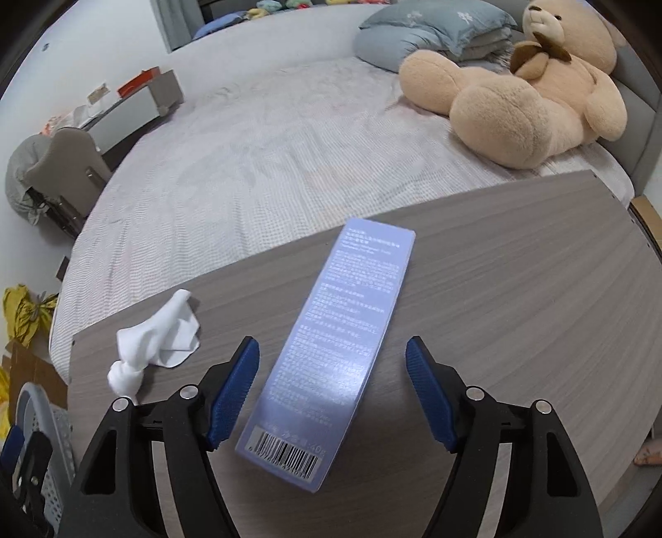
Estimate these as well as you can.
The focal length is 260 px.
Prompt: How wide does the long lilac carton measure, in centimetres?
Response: roughly 4.3 centimeters

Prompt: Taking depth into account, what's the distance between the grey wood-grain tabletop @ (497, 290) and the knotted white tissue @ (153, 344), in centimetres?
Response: roughly 24.0 centimeters

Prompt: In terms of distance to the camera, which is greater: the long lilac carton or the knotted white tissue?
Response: the knotted white tissue

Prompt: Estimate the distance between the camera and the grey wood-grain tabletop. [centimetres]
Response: roughly 15.0 centimeters

